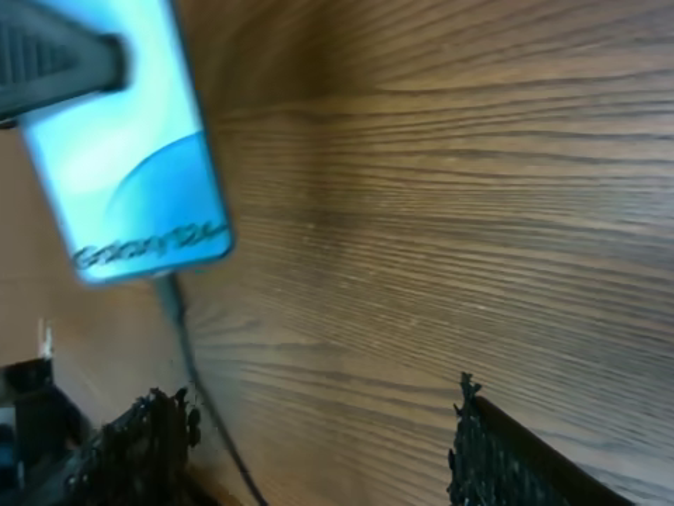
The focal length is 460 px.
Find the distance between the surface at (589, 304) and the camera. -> 19.9 cm
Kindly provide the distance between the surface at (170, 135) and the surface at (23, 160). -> 77.9 cm
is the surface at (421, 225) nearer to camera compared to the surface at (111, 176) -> no
